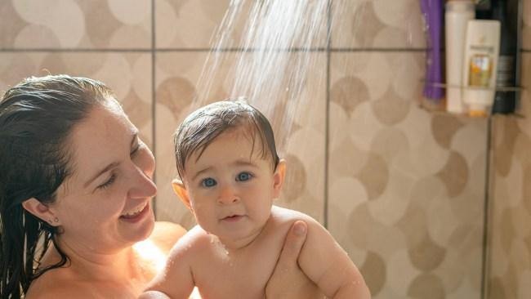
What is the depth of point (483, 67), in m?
1.58
